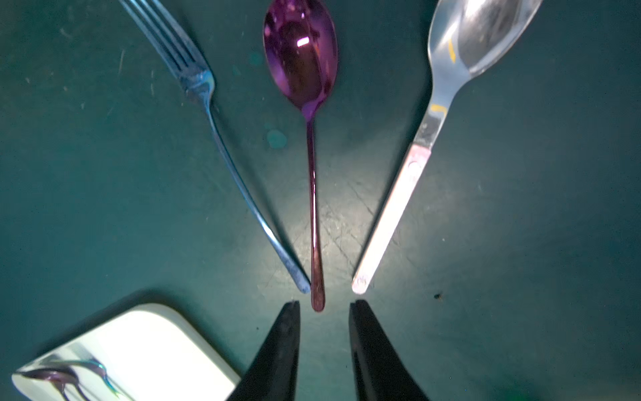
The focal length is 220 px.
Quick check: is the hand left or right of the pale pinkish handle near (415,162) in the frame? left
Tell me if the blue metal fork near (179,52) is up or down from the pale pinkish handle near (415,162) in this photo. up
The blue metal fork near (179,52) left of the jaws? yep
How should the gripper move laterally to back off from the purple spoon near (299,35): to the right or to the left? right
To get to the pale pinkish handle near (415,162), what vertical direction in the photo does the purple spoon near (299,35) need to move in? down
